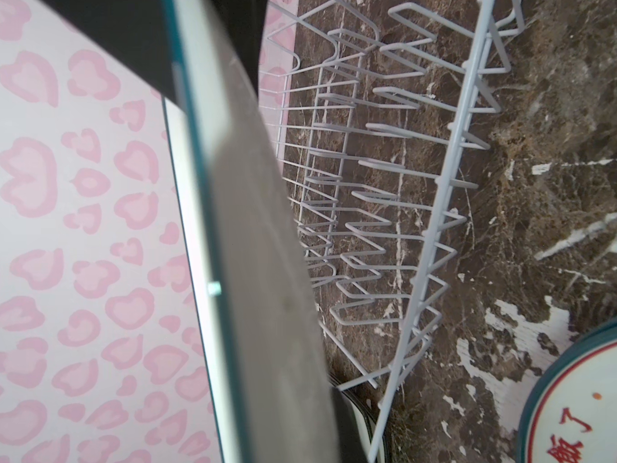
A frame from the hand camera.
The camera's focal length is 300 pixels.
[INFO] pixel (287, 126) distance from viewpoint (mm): 543
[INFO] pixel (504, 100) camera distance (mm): 232
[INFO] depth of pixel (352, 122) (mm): 384
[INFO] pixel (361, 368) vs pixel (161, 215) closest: pixel (361, 368)
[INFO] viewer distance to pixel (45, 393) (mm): 481
